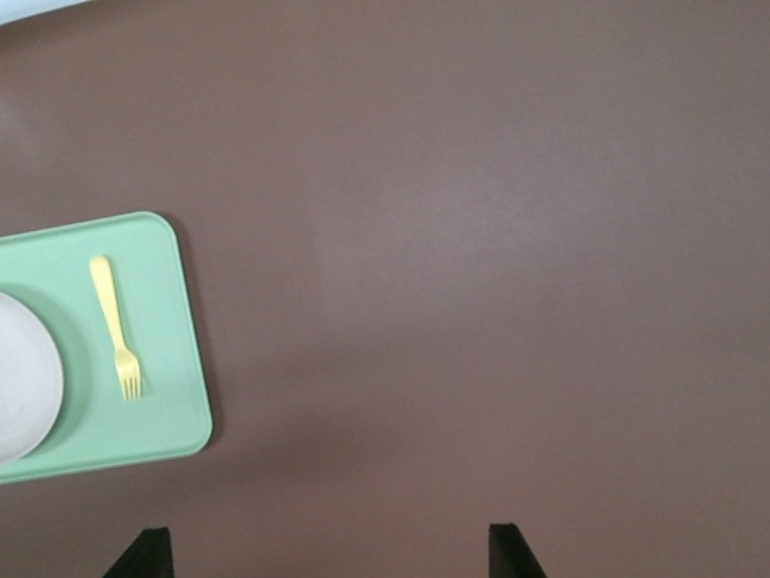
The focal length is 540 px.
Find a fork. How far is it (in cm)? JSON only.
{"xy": [102, 272], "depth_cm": 57.7}
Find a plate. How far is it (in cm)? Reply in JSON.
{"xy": [9, 369], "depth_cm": 59.1}
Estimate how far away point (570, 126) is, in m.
0.541
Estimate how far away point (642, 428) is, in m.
0.569
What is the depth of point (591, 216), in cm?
54.9
